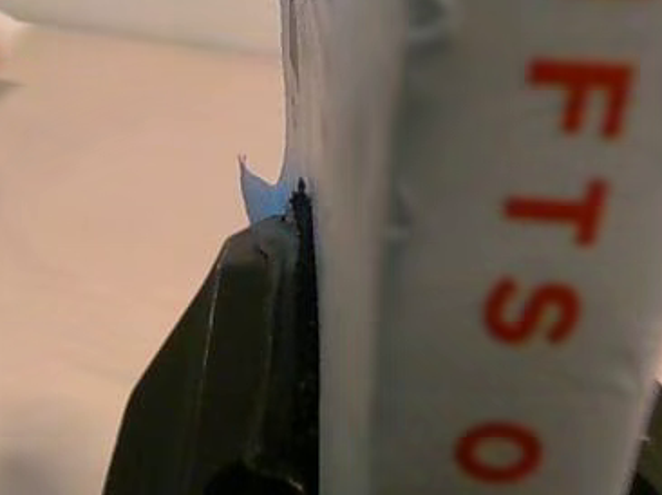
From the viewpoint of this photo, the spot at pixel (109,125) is seventy-nine centimetres away.
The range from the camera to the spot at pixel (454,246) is six centimetres.
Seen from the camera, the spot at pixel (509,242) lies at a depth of six centimetres.
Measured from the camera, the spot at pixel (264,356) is seven centimetres away.
